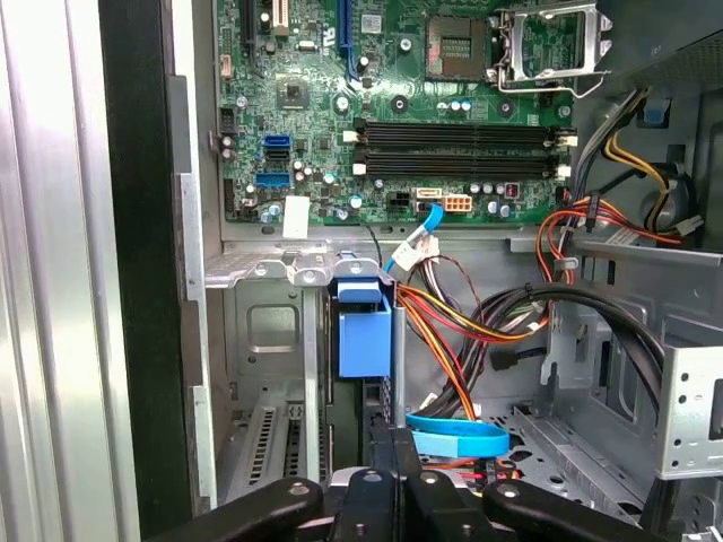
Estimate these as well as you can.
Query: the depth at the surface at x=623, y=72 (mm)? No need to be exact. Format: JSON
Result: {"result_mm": 279}
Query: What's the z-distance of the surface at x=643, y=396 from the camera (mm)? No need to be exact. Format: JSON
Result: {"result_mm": 252}
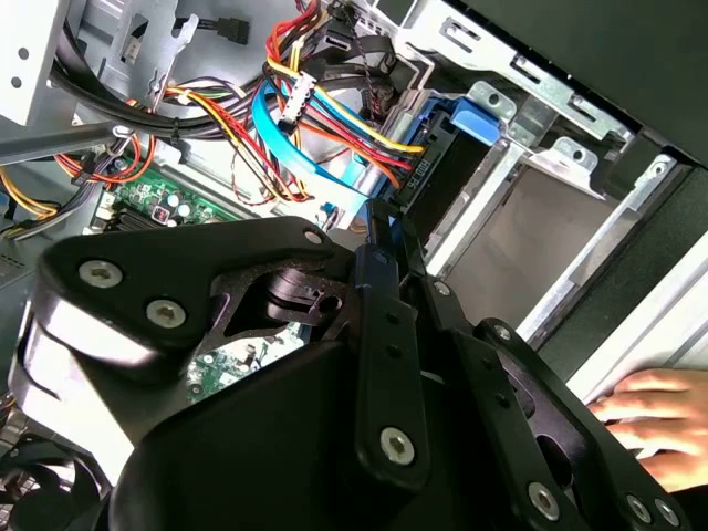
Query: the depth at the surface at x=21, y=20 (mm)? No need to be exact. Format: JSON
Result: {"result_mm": 139}
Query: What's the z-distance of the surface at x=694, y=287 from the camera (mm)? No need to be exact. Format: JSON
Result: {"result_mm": 339}
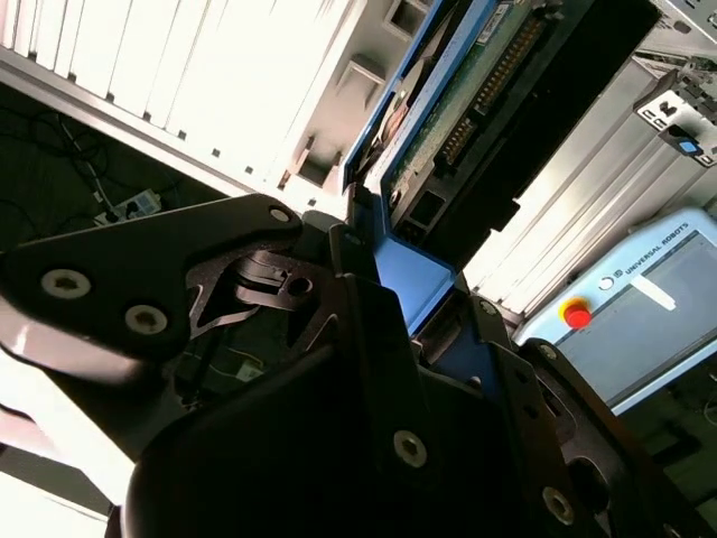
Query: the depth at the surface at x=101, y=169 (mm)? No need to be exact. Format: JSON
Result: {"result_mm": 1351}
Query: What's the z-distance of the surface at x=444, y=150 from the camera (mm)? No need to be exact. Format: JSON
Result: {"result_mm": 127}
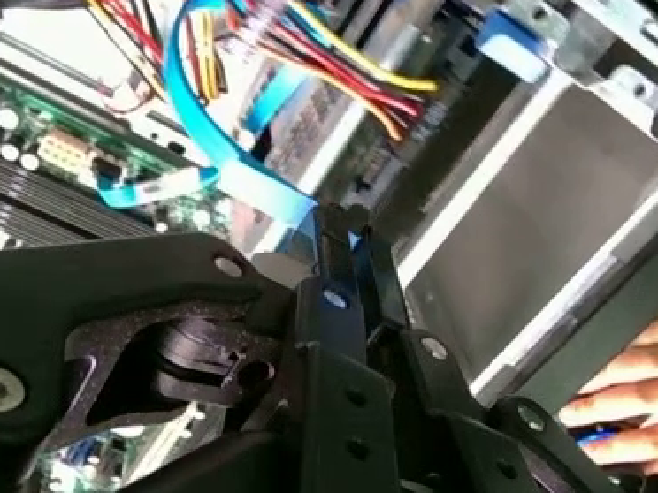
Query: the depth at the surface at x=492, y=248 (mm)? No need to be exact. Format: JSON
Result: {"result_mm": 290}
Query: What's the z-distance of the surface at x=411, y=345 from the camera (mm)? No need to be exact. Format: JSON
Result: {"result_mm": 125}
